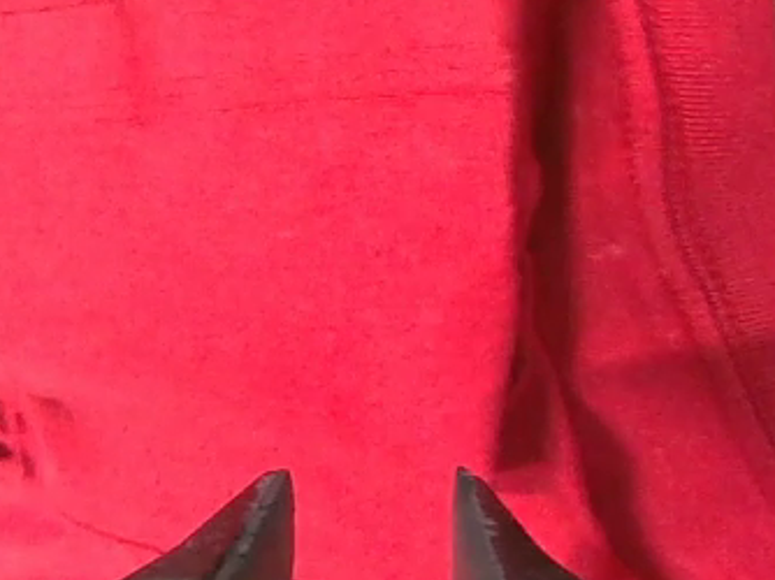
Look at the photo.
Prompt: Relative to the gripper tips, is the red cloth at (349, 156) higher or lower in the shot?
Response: higher

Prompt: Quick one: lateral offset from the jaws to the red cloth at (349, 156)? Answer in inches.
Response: 0.2 to the left

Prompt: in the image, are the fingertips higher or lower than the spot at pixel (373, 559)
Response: higher

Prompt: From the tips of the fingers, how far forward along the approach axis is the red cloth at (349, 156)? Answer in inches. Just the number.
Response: 2.6

